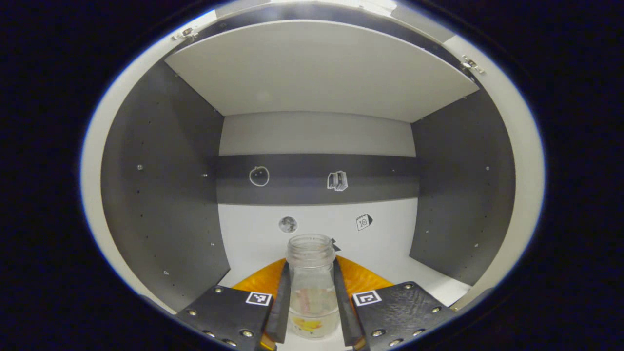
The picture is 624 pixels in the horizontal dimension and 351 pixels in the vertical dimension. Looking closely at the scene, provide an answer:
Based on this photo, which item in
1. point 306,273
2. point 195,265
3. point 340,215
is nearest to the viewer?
point 306,273

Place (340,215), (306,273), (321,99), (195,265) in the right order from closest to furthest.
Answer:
1. (306,273)
2. (195,265)
3. (321,99)
4. (340,215)

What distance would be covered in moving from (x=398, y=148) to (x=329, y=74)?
0.923 feet

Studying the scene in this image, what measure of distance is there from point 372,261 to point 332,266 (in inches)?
13.34

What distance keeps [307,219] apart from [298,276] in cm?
24.2

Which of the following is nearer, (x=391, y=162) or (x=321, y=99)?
(x=321, y=99)

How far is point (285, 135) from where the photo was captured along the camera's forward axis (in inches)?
13.44

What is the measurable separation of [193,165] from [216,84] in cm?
17.5

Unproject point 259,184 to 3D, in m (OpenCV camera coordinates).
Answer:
(-0.117, 0.015, 0.332)

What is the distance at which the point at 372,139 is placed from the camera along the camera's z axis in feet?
1.185

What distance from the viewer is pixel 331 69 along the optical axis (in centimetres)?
18.7

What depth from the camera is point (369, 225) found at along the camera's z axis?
357 millimetres

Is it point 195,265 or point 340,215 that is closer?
point 195,265

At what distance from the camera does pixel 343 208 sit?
1.149 ft

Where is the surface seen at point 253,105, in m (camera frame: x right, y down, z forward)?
(-0.132, -0.185, 0.299)

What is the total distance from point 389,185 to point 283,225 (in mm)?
284

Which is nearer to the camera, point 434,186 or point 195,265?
point 195,265

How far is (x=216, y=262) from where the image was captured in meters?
0.257

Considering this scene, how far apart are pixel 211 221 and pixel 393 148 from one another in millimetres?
485

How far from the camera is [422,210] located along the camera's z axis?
1.109 feet

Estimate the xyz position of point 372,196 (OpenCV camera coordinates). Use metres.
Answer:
(0.148, 0.052, 0.358)

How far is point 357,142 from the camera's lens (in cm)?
35.7

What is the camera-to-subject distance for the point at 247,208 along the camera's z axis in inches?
12.92
